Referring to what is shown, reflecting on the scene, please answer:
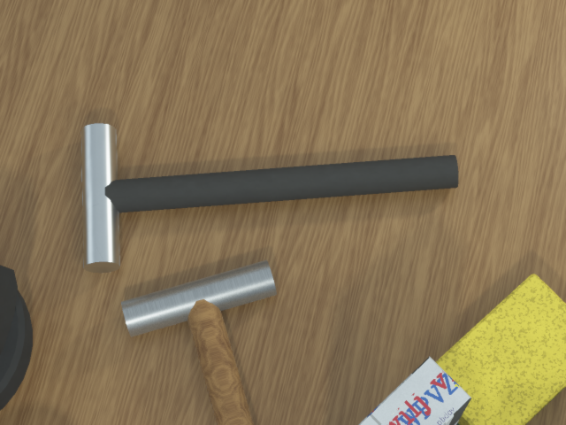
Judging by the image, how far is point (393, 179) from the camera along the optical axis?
37.12 inches

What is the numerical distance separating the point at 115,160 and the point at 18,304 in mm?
133

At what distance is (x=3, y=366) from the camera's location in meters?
0.89

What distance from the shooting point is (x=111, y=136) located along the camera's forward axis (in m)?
0.96

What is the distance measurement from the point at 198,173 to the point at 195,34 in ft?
0.39

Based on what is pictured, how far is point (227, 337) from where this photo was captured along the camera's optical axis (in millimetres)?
911

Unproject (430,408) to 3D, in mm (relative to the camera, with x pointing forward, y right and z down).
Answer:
(733, 85, 113)

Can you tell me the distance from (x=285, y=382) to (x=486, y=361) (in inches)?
5.71

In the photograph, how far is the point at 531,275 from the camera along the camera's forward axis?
90.5 cm

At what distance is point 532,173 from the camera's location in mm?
968

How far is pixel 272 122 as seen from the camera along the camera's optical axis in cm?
98.6

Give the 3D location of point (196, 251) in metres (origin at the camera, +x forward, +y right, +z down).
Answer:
(0.951, -0.065, 0.029)

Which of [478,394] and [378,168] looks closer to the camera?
[478,394]

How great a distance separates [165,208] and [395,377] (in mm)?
211

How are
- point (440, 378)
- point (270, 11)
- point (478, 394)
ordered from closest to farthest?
point (440, 378) → point (478, 394) → point (270, 11)

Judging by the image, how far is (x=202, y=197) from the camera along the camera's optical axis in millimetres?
943
